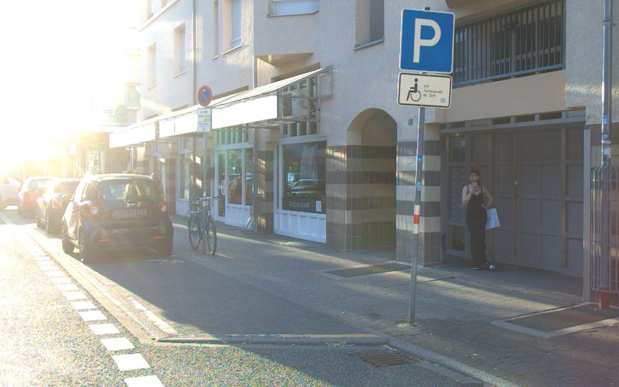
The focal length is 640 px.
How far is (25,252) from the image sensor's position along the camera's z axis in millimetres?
13694

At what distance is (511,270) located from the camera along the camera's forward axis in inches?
399

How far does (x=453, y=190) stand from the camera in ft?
39.8

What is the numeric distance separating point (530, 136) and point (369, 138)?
149 inches

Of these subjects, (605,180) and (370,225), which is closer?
(605,180)

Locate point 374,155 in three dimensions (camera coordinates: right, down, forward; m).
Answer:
(1.35, -0.75, 13.29)

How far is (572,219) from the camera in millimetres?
9680

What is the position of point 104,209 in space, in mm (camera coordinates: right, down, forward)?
(-3714, 278, 11776)

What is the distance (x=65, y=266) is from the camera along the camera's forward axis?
11.8m

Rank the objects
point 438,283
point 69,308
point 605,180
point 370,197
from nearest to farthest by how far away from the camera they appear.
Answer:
point 605,180
point 69,308
point 438,283
point 370,197

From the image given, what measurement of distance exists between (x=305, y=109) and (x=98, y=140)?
26131mm

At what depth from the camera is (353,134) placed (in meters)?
12.8

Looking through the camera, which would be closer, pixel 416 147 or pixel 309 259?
pixel 416 147

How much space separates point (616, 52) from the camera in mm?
7235

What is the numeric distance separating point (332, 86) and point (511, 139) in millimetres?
4006

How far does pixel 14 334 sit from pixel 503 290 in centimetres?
586

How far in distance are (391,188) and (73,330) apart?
8029 millimetres

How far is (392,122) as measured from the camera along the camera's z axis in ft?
44.2

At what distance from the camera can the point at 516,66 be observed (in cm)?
1059

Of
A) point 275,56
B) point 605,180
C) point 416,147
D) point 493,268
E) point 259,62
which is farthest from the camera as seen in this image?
point 259,62

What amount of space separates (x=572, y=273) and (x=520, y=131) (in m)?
2.37

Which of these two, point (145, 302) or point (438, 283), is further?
point (438, 283)

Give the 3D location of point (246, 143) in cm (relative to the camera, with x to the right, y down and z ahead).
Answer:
(-177, -134, 1810)
